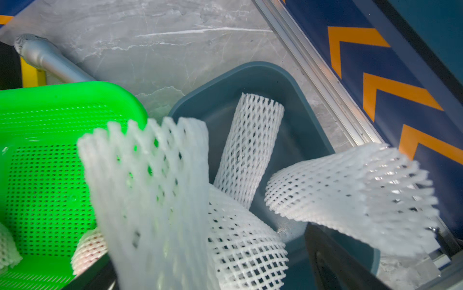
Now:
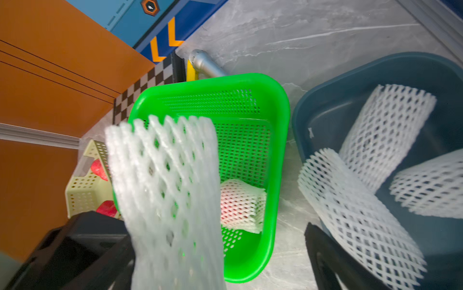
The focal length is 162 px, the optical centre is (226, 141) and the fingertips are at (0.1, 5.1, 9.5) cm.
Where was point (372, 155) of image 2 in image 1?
[243, 167]
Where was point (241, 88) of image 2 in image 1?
[87, 101]
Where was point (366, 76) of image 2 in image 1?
[232, 83]
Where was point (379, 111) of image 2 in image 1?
[243, 122]
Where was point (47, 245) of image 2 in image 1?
out of view
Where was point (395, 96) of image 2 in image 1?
[253, 107]
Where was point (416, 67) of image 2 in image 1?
[266, 76]
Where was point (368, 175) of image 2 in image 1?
[243, 186]
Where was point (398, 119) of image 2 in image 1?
[258, 129]
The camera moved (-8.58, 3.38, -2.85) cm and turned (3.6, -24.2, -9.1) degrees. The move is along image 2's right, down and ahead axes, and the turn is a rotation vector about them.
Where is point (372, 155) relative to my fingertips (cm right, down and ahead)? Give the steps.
Same point in image 1: (243, 167)
Lens distortion: small
Corrected for the turn = (243, 167) rotated by (-3.6, 24.2, 9.1) degrees = (314, 191)
Shift in x = 314 - 372 = -58 px
Pixels from centre = 314 - 226 = 88 px
Depth = (focal length * move right - pixels from centre * move ahead) / shift = (162 * (-8.58) - 88 * (-2.85)) / (-58) = (-1389.96 - (-250.8)) / (-58) = -1139.16 / (-58) = 19.6 cm
Right of the camera: about 17.7 cm
Down from the camera: about 1.5 cm
From the fingertips = (right, down, depth) - fingertips = (17.7, 1.5, 19.6) - (0.1, 5.1, 9.5) = (17.6, -3.6, 10.1) cm
Between the fingers? no
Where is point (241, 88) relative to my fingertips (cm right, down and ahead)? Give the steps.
Same point in image 1: (87, 101)
Lens distortion: small
Corrected for the turn = (87, 101) rotated by (-3.6, 24.2, 9.1) degrees = (184, 107)
Shift in x = 184 - 241 = -57 px
Pixels from centre = 184 - 226 = -42 px
Depth = (focal length * move right - pixels from centre * move ahead) / shift = (162 * (-8.58) - (-42) * (-2.85)) / (-57) = (-1389.96 - 119.7) / (-57) = -1509.66 / (-57) = 26.5 cm
Right of the camera: about 2.4 cm
Down from the camera: about -8.1 cm
From the fingertips = (right, down, depth) - fingertips = (2.4, -8.1, 26.5) - (0.1, 5.1, 9.5) = (2.3, -13.2, 17.0) cm
Between the fingers? no
